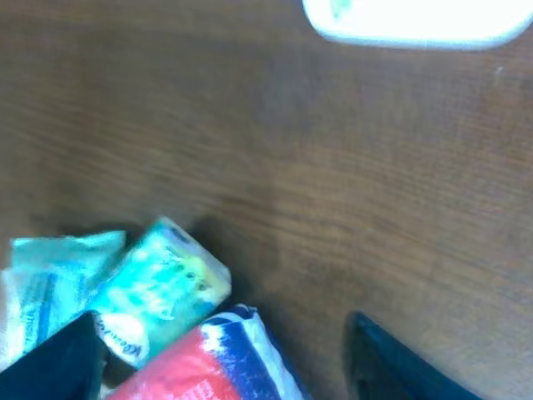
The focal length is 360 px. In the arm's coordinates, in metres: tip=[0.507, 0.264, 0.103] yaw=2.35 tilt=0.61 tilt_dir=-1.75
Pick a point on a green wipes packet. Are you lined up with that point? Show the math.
Green wipes packet: pixel (169, 285)
Spot straight below the gripper: (294, 275)
Error right in the picture ≈ -0.059 m
Error up in the picture ≈ -0.004 m
Picture right, in the arm's axes = (cos(yaw), sin(yaw)) = (cos(2.35), sin(2.35)) = (-0.703, 0.711)
Picture up, in the arm's axes = (-sin(yaw), cos(yaw)) = (-0.711, -0.703)
Move = error right × picture right + error up × picture up = -0.059 × (-0.703, 0.711) + (-0.004) × (-0.711, -0.703) = (0.044, -0.039) m
Goal = tip + move = (0.507, 0.264) + (0.044, -0.039) = (0.551, 0.225) m
Length of the move = √(0.044² + (-0.039)²) = 0.059 m
Lined up (within 0.02 m)? 0.059 ≥ 0.02, so no
